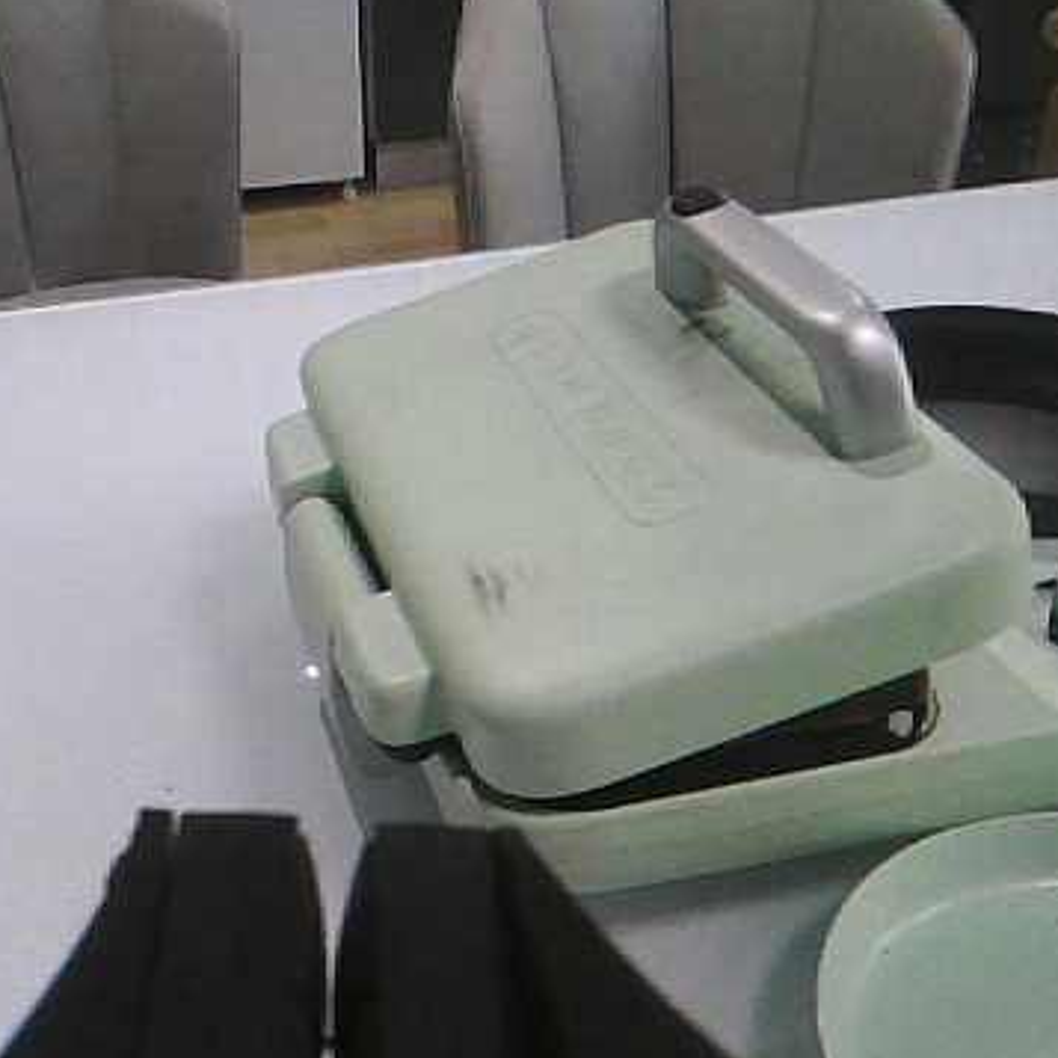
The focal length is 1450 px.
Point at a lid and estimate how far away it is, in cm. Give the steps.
Position in the image: (611, 529)
Edge pixels: (305, 627), (908, 388)
Span in the image = sqrt((908 - 305)^2 + (627 - 388)^2) = 649 px
Real span: about 19.6 cm
Depth = focal length * real span / span in the image = 1450 * 19.6 / 649 = 43.8 cm
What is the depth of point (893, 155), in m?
1.332
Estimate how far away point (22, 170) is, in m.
1.677
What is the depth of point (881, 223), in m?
0.938
